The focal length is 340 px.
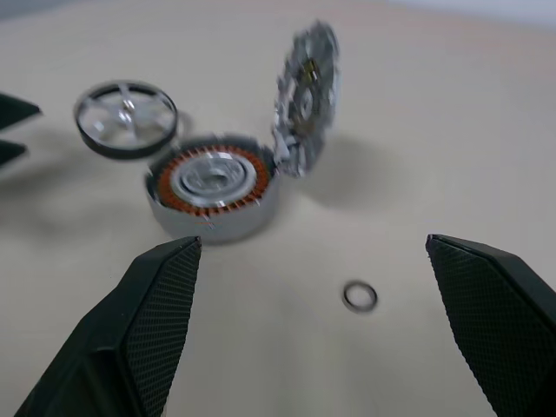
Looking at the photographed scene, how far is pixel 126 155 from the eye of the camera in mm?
274

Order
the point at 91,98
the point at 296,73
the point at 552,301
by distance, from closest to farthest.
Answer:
the point at 552,301, the point at 296,73, the point at 91,98

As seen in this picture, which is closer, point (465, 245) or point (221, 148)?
point (465, 245)

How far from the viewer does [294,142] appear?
0.206 metres

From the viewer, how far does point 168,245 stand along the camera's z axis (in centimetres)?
9.0

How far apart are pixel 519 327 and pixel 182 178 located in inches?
8.10

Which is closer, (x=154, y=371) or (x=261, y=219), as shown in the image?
(x=154, y=371)

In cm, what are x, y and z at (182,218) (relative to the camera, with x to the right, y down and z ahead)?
(-5.5, 0.6, 20.9)

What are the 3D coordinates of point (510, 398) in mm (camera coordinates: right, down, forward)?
(47, 37, 66)

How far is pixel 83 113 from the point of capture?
0.281 m

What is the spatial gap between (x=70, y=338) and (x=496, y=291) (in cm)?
8.4

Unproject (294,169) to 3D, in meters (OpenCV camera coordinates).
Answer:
(0.013, -0.024, 0.209)

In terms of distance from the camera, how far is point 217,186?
0.227m

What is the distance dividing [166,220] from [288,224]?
8.2 cm

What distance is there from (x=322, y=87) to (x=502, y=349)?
15.1cm

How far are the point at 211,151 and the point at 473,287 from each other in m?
0.207

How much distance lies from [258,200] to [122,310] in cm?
15.7

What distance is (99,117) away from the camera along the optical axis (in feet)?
0.975

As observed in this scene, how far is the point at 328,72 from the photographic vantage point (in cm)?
18.1

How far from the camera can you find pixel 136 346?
0.061 m

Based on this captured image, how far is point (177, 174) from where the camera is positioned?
236mm

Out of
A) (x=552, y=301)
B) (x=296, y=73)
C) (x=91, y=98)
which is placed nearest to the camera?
(x=552, y=301)

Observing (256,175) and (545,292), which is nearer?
(545,292)
